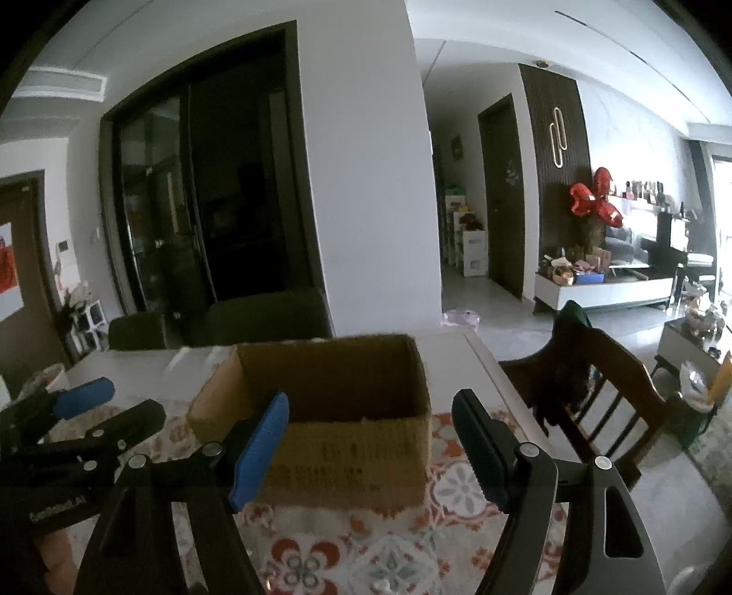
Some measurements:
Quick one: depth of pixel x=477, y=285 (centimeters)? About 313.5 cm
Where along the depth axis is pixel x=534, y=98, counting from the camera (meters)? About 1.540 m
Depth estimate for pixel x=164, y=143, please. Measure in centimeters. About 116.5 cm
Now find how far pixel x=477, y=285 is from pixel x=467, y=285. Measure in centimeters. About 12.3 cm
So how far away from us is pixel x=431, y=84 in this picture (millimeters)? About 2253 mm
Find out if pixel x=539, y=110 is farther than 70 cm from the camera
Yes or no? Yes
